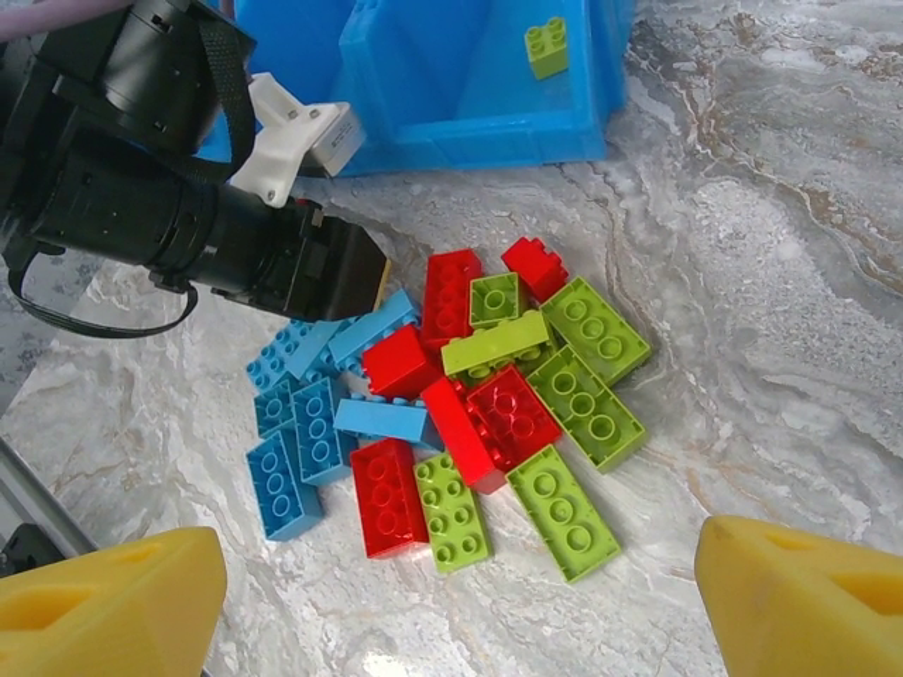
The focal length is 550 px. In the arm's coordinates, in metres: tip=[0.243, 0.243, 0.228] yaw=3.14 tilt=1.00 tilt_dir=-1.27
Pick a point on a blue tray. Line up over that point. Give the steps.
Blue tray: pixel (440, 85)
Where the gripper would land: (646, 597)
Error right in the image ≈ -0.085 m
Error up in the image ≈ 0.361 m
Image right, in the arm's axes = (cos(yaw), sin(yaw)) = (cos(3.14), sin(3.14)) = (-1.000, 0.002)
Image up, in the arm's axes = (-sin(yaw), cos(yaw)) = (-0.002, -1.000)
Move = error right · image right + error up · image up = -0.085 · (-1.000, 0.002) + 0.361 · (-0.002, -1.000) = (0.084, -0.361) m
Goal = tip + move = (0.243, 0.243) + (0.084, -0.361) = (0.327, -0.118) m
Distance to move = √(0.084² + (-0.361)²) = 0.371 m
Lined up to begin with (within 0.02 m)? 0.371 ≥ 0.02, so no
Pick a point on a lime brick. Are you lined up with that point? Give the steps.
Lime brick: pixel (584, 408)
Where the gripper would land: (646, 597)
Error right in the image ≈ -0.014 m
Error up in the image ≈ 0.094 m
Image right, in the arm's axes = (cos(yaw), sin(yaw)) = (cos(3.14), sin(3.14)) = (-1.000, 0.002)
Image up, in the arm's axes = (-sin(yaw), cos(yaw)) = (-0.002, -1.000)
Move = error right · image right + error up · image up = -0.014 · (-1.000, 0.002) + 0.094 · (-0.002, -1.000) = (0.014, -0.094) m
Goal = tip + move = (0.243, 0.243) + (0.014, -0.094) = (0.257, 0.149) m
Distance to move = √(0.014² + (-0.094)²) = 0.095 m
Lined up (within 0.02 m)? 0.095 ≥ 0.02, so no
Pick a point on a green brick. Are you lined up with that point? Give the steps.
Green brick: pixel (582, 543)
Where the gripper would land: (646, 597)
Error right in the image ≈ -0.026 m
Error up in the image ≈ 0.025 m
Image right, in the arm's axes = (cos(yaw), sin(yaw)) = (cos(3.14), sin(3.14)) = (-1.000, 0.002)
Image up, in the arm's axes = (-sin(yaw), cos(yaw)) = (-0.002, -1.000)
Move = error right · image right + error up · image up = -0.026 · (-1.000, 0.002) + 0.025 · (-0.002, -1.000) = (0.026, -0.025) m
Goal = tip + move = (0.243, 0.243) + (0.026, -0.025) = (0.269, 0.218) m
Distance to move = √(0.026² + (-0.025)²) = 0.036 m
Lined up (within 0.02 m)? 0.036 ≥ 0.02, so no
